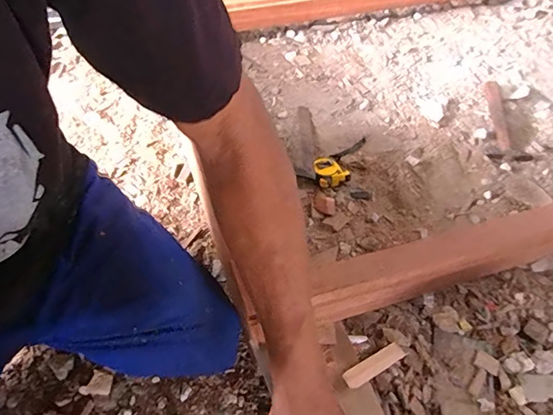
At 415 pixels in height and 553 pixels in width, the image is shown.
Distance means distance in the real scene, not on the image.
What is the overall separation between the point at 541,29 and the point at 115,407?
1.539 meters

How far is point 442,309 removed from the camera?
69.7 cm

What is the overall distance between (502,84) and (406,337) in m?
0.831

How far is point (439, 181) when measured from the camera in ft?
3.003

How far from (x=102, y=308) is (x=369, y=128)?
743mm

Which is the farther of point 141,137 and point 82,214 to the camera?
point 141,137

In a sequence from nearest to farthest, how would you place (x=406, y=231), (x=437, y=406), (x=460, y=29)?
1. (x=437, y=406)
2. (x=406, y=231)
3. (x=460, y=29)

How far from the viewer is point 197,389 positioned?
60.7 centimetres

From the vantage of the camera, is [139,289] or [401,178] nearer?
[139,289]

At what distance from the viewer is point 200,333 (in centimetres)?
54.6

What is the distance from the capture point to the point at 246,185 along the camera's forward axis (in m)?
0.347

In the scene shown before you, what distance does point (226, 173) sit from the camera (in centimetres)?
34.9

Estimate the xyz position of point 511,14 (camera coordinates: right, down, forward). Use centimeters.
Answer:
(75.3, -62.1, 140.0)

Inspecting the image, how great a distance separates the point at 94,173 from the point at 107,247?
99mm

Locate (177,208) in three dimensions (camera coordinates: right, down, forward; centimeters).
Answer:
(-20.1, 0.2, 83.9)

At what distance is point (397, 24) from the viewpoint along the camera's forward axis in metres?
1.309

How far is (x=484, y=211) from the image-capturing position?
0.854 m

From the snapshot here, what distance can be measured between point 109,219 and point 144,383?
0.854 feet

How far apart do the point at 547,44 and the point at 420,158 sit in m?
0.710

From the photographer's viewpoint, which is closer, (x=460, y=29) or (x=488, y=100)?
(x=488, y=100)

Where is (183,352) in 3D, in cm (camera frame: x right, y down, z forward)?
(-12.5, 19.3, 55.3)

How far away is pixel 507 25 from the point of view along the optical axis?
136.3 centimetres

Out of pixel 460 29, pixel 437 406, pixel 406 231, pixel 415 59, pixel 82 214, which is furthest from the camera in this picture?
pixel 460 29
